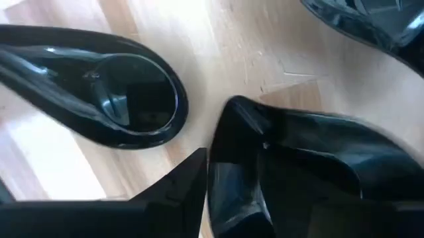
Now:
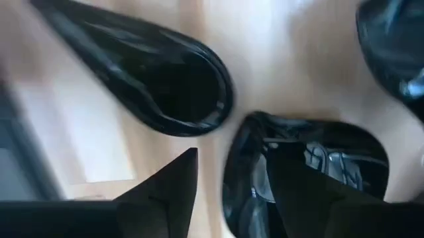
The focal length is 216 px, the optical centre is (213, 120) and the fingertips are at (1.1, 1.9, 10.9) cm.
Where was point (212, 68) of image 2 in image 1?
[152, 64]
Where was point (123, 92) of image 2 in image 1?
[65, 115]
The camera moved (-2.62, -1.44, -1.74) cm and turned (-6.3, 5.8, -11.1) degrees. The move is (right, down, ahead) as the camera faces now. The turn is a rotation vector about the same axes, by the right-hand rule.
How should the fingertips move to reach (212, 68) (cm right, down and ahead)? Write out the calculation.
Match in image 1: (152, 64)
Lens distortion: small
Without the rotation = (152, 64) rotated by (6.3, -5.8, 11.1) degrees = (140, 22)
Parallax in x = 140 - 212 = -72 px
Pixels from centre = 140 - 213 = -73 px
Depth = (focal length × move right - pixels from centre × move ahead) / parallax = (216 × (-2.62) - (-73) × (-1.74)) / (-72) = (-565.92 - 127.02) / (-72) = -692.94 / (-72) = 9.6 cm
Right of the camera = (x - centre x) × depth / focal length = (212 - 213) × 9.6 / 216 = 0.0 cm
Down from the camera = (y - centre y) × depth / focal length = (68 - 120) × 9.6 / 216 = -2.3 cm
Offset = (right, down, depth) - fingertips = (0.0, -2.3, 9.6) - (1.1, 1.9, 10.9) = (-1.1, -4.2, -1.3) cm
Would the fingertips close on that exact spot? no
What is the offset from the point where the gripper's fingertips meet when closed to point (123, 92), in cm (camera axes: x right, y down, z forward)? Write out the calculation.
Match in image 1: (65, 115)
Lens distortion: small
Without the rotation = (65, 115) rotated by (6.3, -5.8, 11.1) degrees = (34, 56)
Parallax in x = 34 - 123 = -89 px
Pixels from centre = 34 - 213 = -179 px
Depth = (focal length × move right - pixels from centre × move ahead) / parallax = (216 × (-2.62) - (-179) × (-1.74)) / (-89) = (-565.92 - 311.46) / (-89) = -877.38 / (-89) = 9.9 cm
Right of the camera = (x - centre x) × depth / focal length = (123 - 213) × 9.9 / 216 = -4.1 cm
Down from the camera = (y - centre y) × depth / focal length = (92 - 120) × 9.9 / 216 = -1.3 cm
Offset = (right, down, depth) - fingertips = (-4.1, -1.3, 9.9) - (1.1, 1.9, 10.9) = (-5.2, -3.2, -1.0) cm
Would the fingertips close on that exact spot? no
